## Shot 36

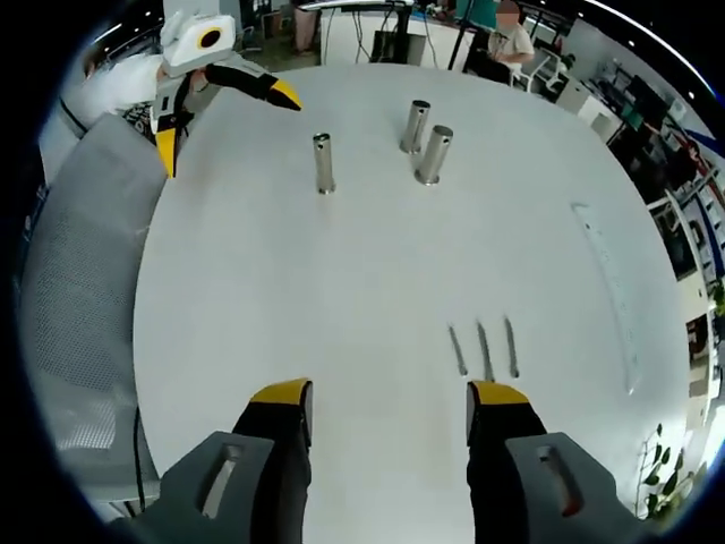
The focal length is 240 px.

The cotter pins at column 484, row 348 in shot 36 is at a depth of 17.4 centimeters.
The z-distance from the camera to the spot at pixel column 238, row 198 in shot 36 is 20.6 centimeters.
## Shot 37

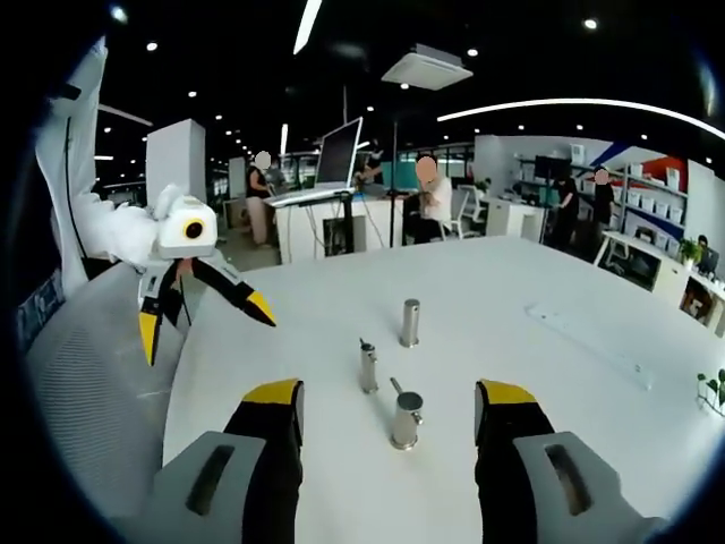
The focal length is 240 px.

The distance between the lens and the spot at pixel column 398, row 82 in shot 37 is 271.1 centimeters.
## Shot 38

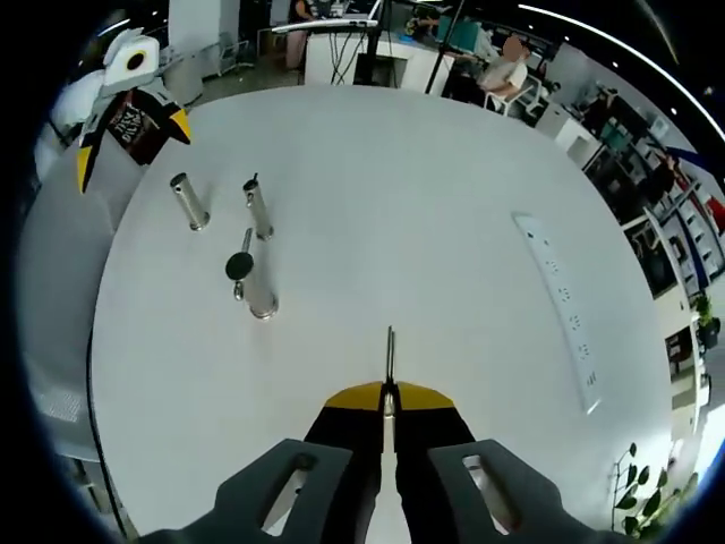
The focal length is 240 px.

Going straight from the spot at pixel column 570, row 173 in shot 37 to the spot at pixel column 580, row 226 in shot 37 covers 90.1 centimeters.
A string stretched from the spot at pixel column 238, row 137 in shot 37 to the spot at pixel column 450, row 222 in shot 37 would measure 501.5 centimeters.
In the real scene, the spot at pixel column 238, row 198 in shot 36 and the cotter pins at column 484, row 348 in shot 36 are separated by 26.5 centimeters, point to point.
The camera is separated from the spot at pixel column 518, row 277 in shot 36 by 20.2 centimeters.
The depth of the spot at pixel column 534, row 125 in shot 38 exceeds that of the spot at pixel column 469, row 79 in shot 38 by 84.2 centimeters.
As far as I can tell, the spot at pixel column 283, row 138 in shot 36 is 24.5 centimeters from the camera.
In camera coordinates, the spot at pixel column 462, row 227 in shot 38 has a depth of 26.4 centimeters.
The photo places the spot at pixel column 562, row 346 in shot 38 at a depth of 21.5 centimeters.
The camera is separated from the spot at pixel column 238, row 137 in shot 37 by 414.6 centimeters.
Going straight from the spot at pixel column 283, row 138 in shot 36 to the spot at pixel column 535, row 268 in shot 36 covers 32.0 centimeters.
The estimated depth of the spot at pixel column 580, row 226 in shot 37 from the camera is 292.3 centimeters.
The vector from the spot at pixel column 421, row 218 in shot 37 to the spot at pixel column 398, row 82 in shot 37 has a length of 233.5 centimeters.
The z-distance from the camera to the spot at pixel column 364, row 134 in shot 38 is 32.4 centimeters.
